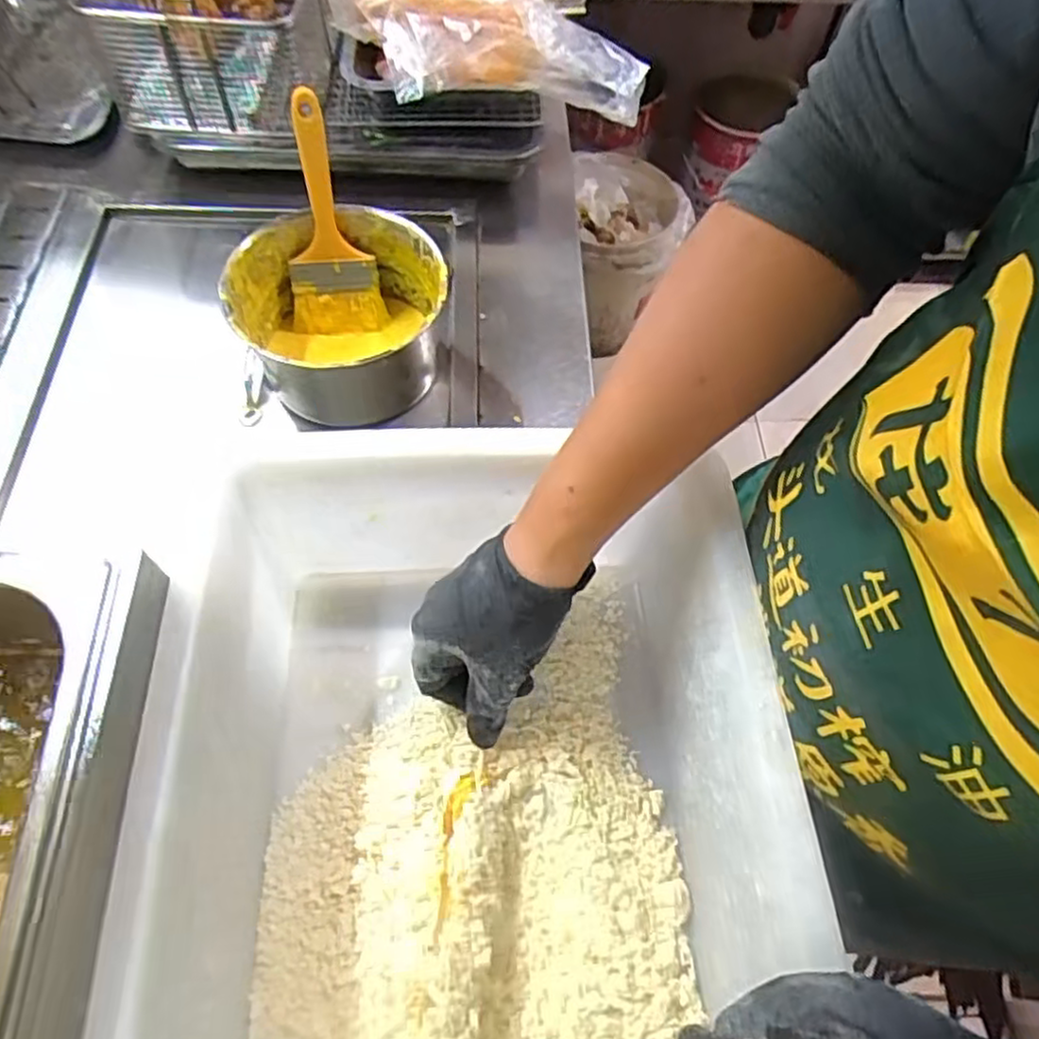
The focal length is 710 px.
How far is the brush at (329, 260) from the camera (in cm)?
65.3
